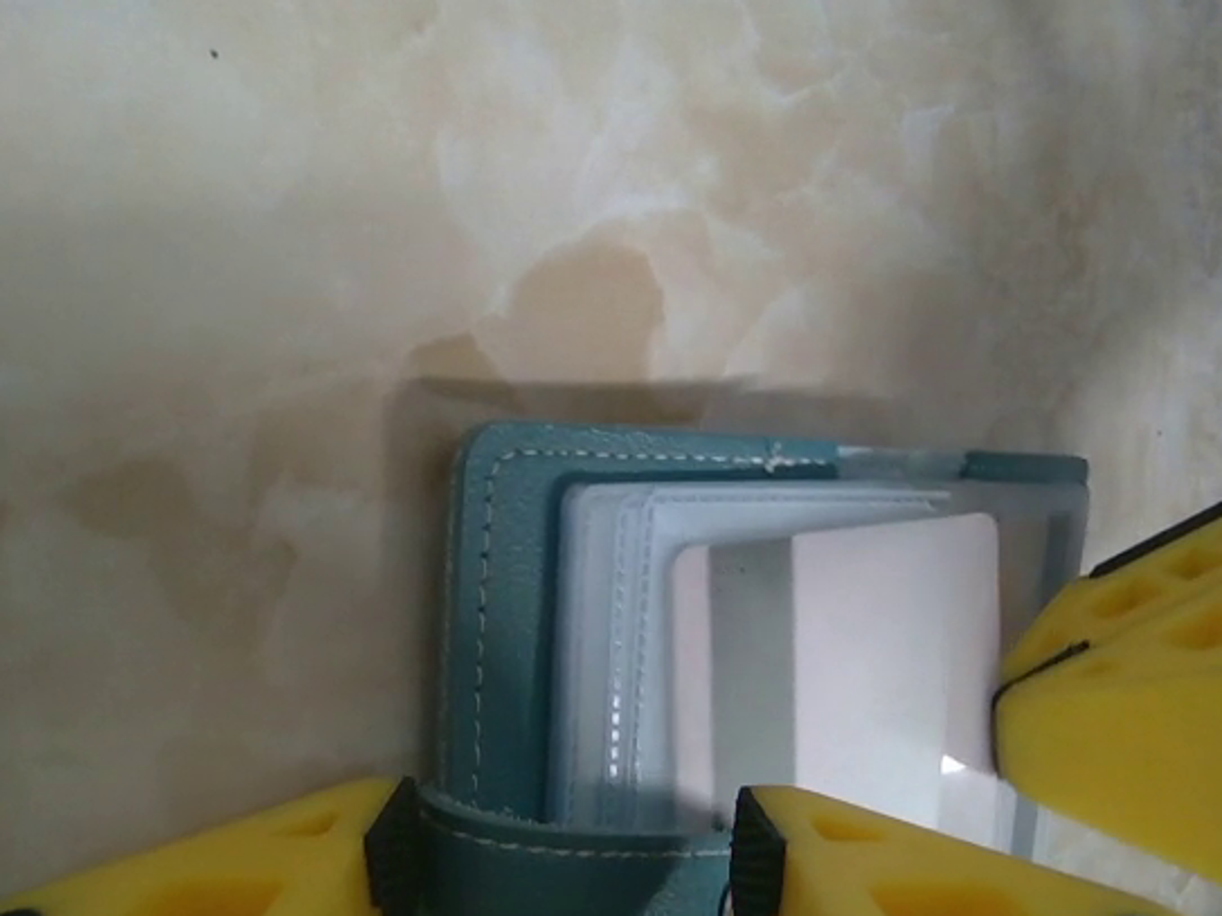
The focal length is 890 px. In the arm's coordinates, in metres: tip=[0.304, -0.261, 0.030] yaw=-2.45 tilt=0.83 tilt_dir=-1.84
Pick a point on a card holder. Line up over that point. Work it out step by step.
Card holder: at (505, 631)
Where the gripper would land: (577, 825)
Offset right in the picture ≈ -0.004 m
Offset up in the picture ≈ 0.020 m
Picture right, in the arm's axes = (cos(yaw), sin(yaw)) = (cos(-2.45), sin(-2.45)) = (-0.770, -0.638)
Picture up, in the arm's axes = (-sin(yaw), cos(yaw)) = (0.638, -0.770)
Move = offset right × picture right + offset up × picture up = -0.004 × (-0.770, -0.638) + 0.020 × (0.638, -0.770) = (0.016, -0.013) m
Goal = tip + move = (0.304, -0.261) + (0.016, -0.013) = (0.320, -0.274) m
Distance to move = √(0.016² + (-0.013)²) = 0.021 m
Lined up to begin with (within 0.02 m)? 0.021 ≥ 0.02, so no
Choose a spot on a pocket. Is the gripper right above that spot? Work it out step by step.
Pocket: at (620, 653)
Where the gripper would land: (577, 825)
Offset right in the picture ≈ 0.009 m
Offset up in the picture ≈ 0.017 m
Picture right, in the arm's axes = (cos(yaw), sin(yaw)) = (cos(-2.45), sin(-2.45)) = (-0.770, -0.638)
Picture up, in the arm's axes = (-sin(yaw), cos(yaw)) = (0.638, -0.770)
Move = offset right × picture right + offset up × picture up = 0.009 × (-0.770, -0.638) + 0.017 × (0.638, -0.770) = (0.004, -0.019) m
Goal = tip + move = (0.304, -0.261) + (0.004, -0.019) = (0.308, -0.280) m
Distance to move = √(0.004² + (-0.019)²) = 0.019 m
Lined up (within 0.02 m)? 0.019 < 0.02, so yes
